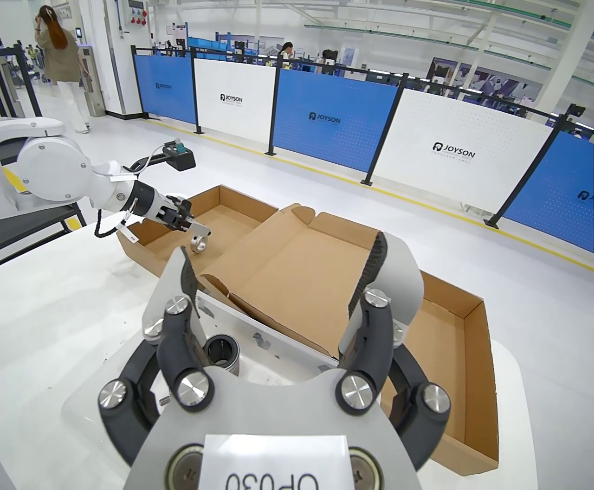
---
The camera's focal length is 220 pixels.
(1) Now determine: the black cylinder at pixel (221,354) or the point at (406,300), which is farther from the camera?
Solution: The black cylinder at pixel (221,354)
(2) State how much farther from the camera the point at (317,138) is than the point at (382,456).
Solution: 2.80 metres
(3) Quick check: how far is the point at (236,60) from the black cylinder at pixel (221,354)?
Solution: 3.88 metres
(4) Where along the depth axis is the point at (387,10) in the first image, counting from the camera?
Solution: 3.22 metres
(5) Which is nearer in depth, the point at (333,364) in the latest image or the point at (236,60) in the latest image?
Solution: The point at (333,364) in the latest image
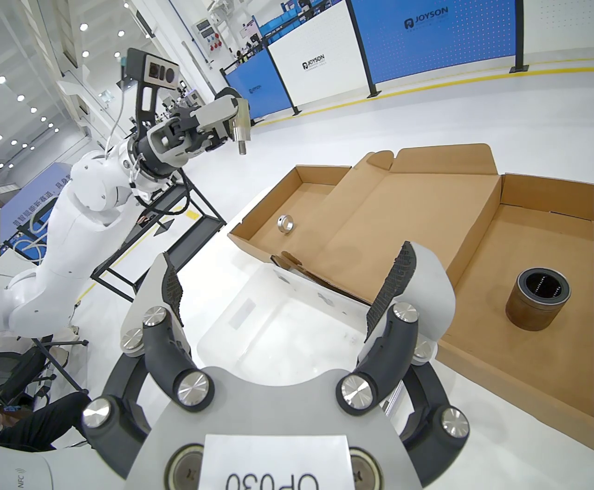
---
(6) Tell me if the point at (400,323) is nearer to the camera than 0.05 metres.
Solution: No
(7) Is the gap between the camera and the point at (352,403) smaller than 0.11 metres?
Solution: Yes
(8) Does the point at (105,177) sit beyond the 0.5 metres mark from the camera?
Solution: No
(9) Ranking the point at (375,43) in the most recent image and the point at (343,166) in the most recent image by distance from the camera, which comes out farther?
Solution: The point at (375,43) in the most recent image
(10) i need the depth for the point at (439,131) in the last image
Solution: 1.68 metres
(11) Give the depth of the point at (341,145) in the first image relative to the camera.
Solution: 2.77 metres
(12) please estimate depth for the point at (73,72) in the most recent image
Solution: 3.67 metres
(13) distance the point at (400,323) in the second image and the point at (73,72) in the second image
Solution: 6.02 metres
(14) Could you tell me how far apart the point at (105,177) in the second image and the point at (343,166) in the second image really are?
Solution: 0.51 metres
